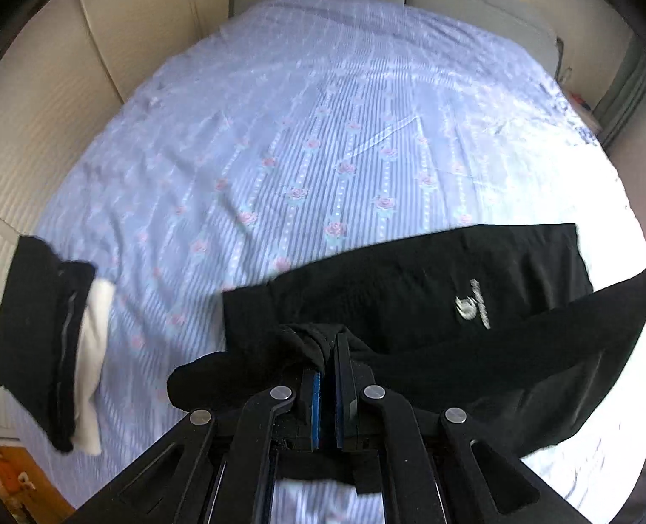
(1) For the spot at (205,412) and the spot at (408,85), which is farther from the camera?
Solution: the spot at (408,85)
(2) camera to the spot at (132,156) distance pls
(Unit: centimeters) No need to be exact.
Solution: 36 centimeters
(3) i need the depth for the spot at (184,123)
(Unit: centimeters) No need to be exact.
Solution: 39 centimeters
